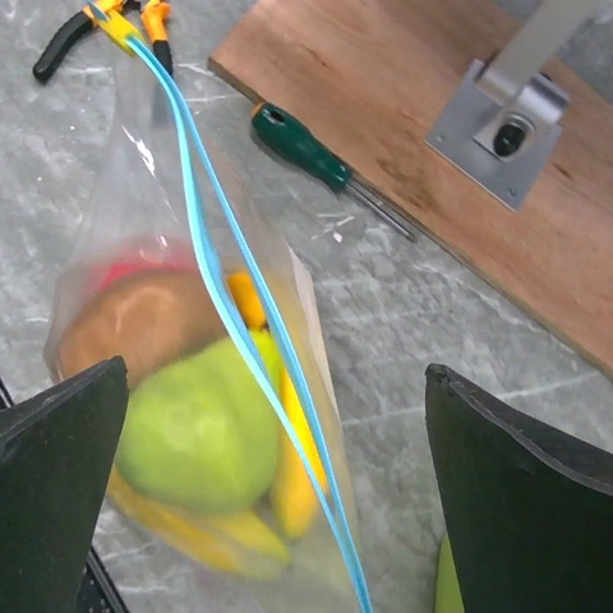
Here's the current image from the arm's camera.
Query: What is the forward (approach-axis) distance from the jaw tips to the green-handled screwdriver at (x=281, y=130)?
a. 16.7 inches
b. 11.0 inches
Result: b.
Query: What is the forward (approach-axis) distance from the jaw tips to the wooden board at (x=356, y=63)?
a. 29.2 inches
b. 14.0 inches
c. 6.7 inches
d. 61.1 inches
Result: b.
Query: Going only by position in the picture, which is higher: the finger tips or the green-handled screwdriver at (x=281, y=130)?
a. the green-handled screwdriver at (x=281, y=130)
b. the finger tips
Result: a.
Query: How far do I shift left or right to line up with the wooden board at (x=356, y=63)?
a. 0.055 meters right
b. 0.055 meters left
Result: a.
